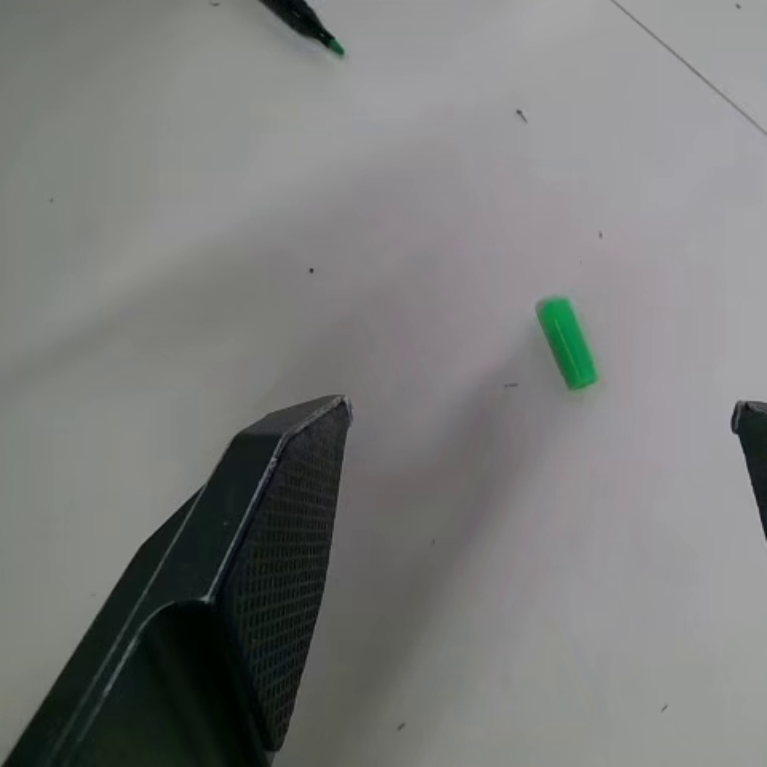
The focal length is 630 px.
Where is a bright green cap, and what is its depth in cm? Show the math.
Location: (555, 312)
Endpoints: (548, 297), (585, 386)
Apparent size = √((585 − 548)² + (386 − 297)²) = 96 px
Real size ≈ 3.1 cm
Depth = focal length × real size ÷ apparent size = 630 × 3.1 ÷ 96 = 20.3 cm
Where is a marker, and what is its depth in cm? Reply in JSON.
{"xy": [302, 24], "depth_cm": 22.8}
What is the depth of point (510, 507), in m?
0.18
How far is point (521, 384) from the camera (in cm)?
20.2
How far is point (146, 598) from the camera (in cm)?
5.6
